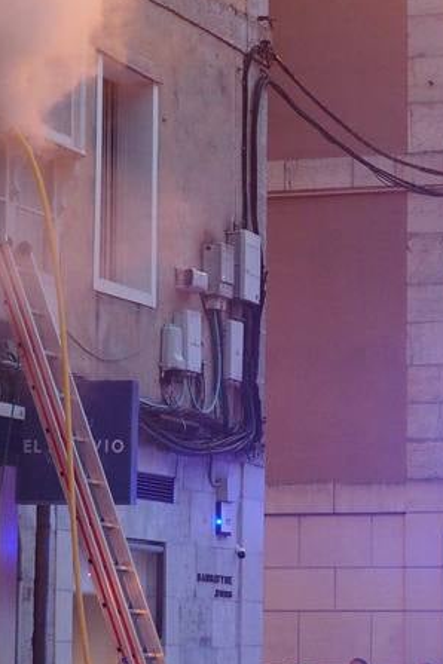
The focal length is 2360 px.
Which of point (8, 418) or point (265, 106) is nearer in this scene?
point (8, 418)

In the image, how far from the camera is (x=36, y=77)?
598 inches

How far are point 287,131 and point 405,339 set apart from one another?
255 centimetres

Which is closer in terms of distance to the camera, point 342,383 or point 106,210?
point 106,210

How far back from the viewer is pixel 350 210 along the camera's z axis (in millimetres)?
24596

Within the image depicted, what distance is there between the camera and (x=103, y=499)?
14316mm

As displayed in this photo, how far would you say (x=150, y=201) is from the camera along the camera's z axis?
1757cm

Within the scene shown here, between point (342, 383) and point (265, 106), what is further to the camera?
point (342, 383)

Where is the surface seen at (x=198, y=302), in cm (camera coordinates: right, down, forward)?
(-18, -23, 1815)

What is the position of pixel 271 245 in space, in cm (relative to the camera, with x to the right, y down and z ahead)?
(52, -90, 2471)

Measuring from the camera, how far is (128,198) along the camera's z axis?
17.6 meters

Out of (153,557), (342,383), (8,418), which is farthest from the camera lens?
(342,383)

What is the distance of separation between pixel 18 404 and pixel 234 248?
3995 millimetres

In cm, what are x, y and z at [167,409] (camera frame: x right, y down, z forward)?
(-40, 57, 1727)

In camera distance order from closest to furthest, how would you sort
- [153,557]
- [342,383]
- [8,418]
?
[8,418], [153,557], [342,383]

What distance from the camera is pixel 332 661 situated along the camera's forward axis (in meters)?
23.9

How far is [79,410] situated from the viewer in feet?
47.8

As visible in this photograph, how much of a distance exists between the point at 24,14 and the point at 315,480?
34.2ft

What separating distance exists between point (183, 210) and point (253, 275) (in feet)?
3.35

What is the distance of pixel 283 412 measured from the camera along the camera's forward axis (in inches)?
968

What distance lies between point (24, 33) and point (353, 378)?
10189 millimetres

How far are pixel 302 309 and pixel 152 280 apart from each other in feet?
23.8

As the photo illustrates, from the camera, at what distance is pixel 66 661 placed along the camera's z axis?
1597 cm
